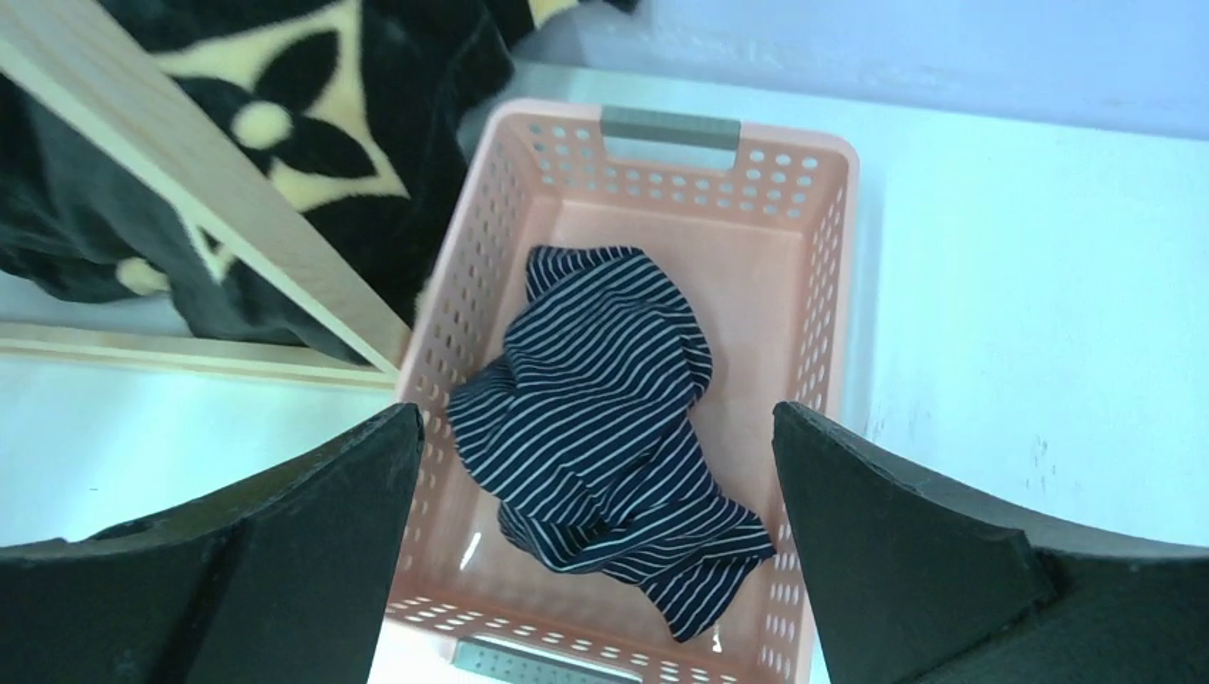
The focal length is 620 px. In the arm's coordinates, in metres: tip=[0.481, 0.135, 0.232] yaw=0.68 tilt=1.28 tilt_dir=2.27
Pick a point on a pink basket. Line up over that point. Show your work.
Pink basket: at (740, 227)
Spot straight below the gripper: (623, 504)
Gap right in the image ≈ 0.077 m
Gap up in the image ≈ 0.187 m
Image right, in the arm's axes = (cos(yaw), sin(yaw)) = (cos(0.68), sin(0.68)) = (0.778, 0.629)
Image up, in the arm's axes = (-sin(yaw), cos(yaw)) = (-0.629, 0.778)
Move = gap right × image right + gap up × image up = 0.077 × (0.778, 0.629) + 0.187 × (-0.629, 0.778) = (-0.058, 0.194) m
Goal = tip + move = (0.481, 0.135) + (-0.058, 0.194) = (0.423, 0.329) m
Distance to move = √((-0.058)² + 0.194²) = 0.202 m
Lined up before the move (within 0.02 m)? 0.202 ≥ 0.02, so no
